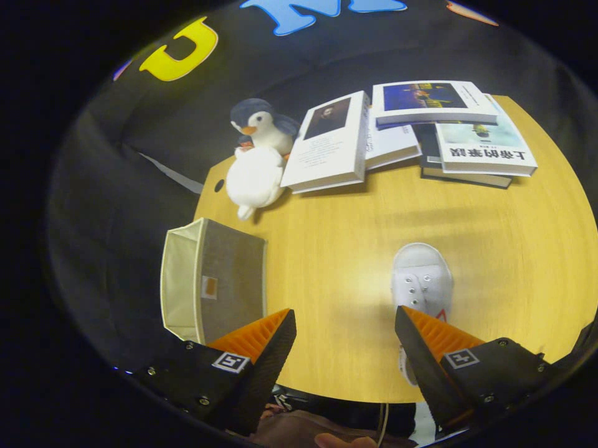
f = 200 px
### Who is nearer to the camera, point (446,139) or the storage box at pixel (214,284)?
point (446,139)

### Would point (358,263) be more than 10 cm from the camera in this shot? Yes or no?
yes

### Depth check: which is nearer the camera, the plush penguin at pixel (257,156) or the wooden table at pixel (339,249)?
The wooden table, it seems.

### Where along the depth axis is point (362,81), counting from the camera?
Roughly 41.0 cm.

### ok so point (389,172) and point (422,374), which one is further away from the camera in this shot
That would be point (389,172).

